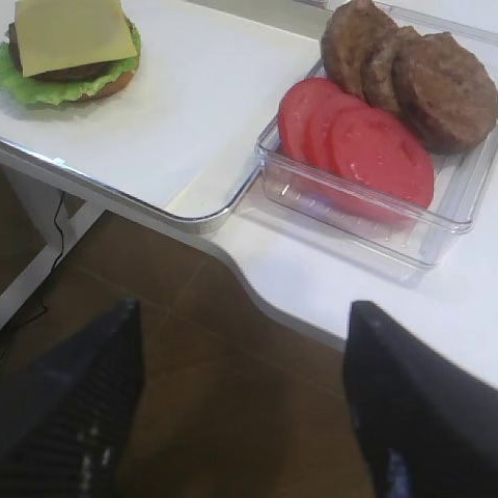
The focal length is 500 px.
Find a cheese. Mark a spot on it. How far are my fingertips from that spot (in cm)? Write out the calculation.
Where the fingertips would meet: at (243, 337), depth ≈ 12.2 cm
Cheese: at (61, 33), depth ≈ 38.7 cm
Forward = object depth − fingertip depth = 38.7 − 12.2 = 26.5 cm
Right of the fingertips ≈ -13.9 cm
Down from the fingertips ≈ -17.7 cm
Distance = √(forward² + right² + down²) = √(26.5² + (-13.9)² + (-17.7)²) = 34.8 cm
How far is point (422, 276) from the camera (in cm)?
31.3
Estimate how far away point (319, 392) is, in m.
1.06
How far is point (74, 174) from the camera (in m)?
0.34
